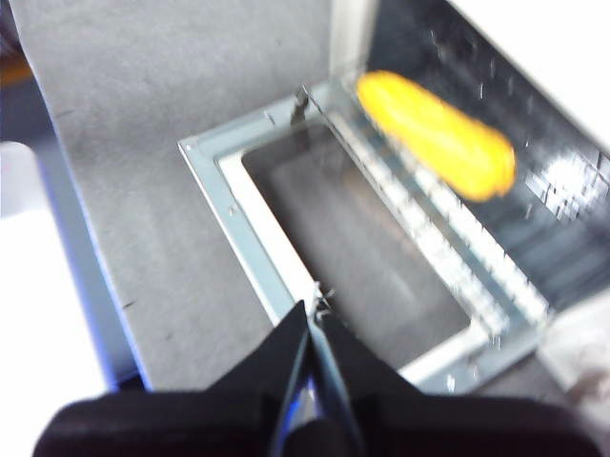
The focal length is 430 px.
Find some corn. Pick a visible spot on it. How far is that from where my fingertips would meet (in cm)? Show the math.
Where the fingertips would meet: at (312, 309), depth ≈ 13.4 cm
Corn: at (437, 133), depth ≈ 30.2 cm
Ahead = object depth − fingertip depth = 30.2 − 13.4 = 16.8 cm
Right of the fingertips ≈ 8.8 cm
Down from the fingertips ≈ -9.2 cm
Total distance = √(ahead² + right² + down²) = √(16.8² + 8.8² + (-9.2)²) = 21.1 cm
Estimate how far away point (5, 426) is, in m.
0.318
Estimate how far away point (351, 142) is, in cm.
42.9
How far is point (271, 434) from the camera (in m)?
0.066
